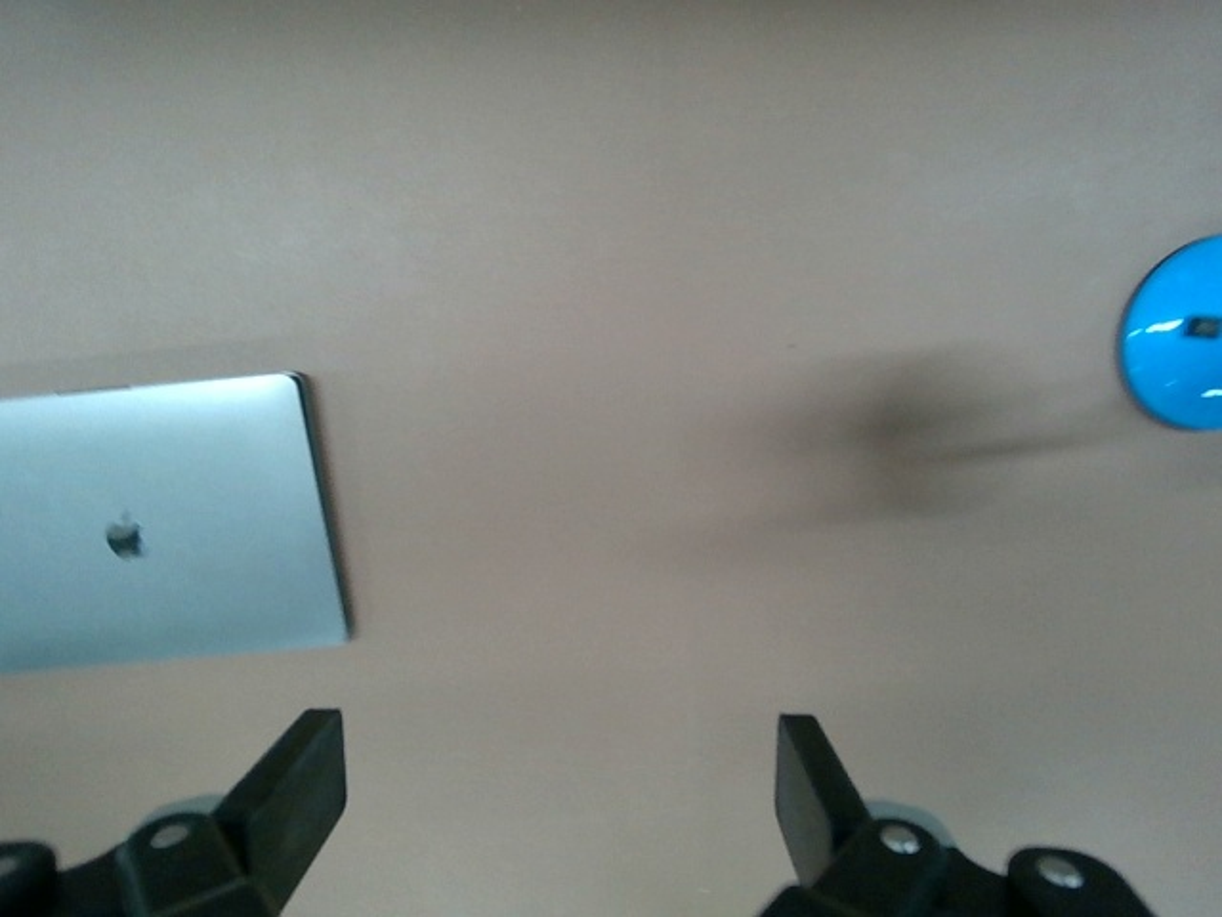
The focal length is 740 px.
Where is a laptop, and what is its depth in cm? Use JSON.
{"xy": [163, 507], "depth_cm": 54.7}
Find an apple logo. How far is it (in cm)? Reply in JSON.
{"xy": [125, 539], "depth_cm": 55.2}
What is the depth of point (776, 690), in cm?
59.2
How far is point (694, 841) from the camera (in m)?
0.62
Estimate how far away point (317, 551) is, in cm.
55.6
